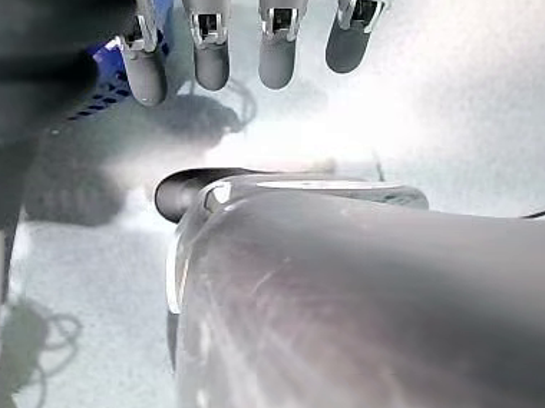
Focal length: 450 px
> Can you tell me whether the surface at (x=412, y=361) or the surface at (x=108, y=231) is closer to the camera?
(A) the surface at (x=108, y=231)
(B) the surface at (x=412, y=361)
B
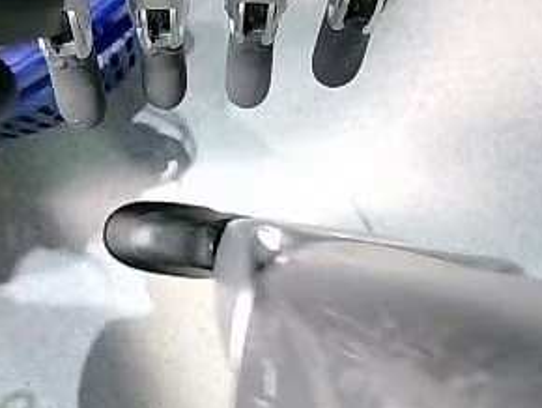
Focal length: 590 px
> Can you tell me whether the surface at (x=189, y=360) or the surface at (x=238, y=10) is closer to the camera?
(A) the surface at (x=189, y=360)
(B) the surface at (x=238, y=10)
B
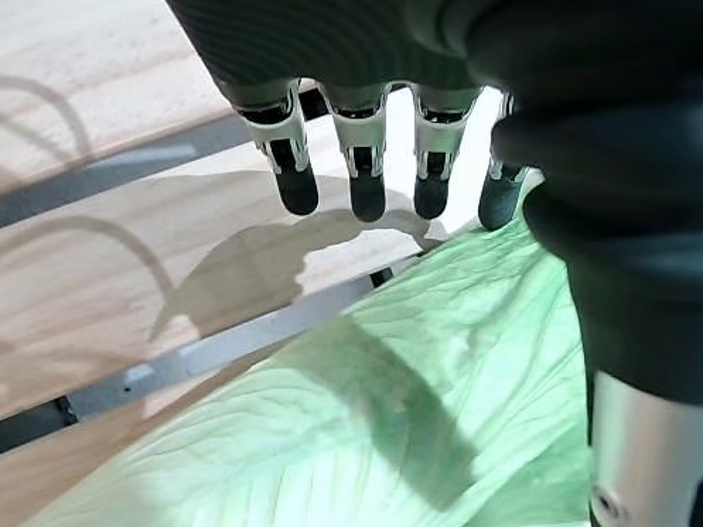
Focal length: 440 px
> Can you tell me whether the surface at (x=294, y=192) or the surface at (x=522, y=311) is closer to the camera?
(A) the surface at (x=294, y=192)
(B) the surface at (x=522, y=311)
B
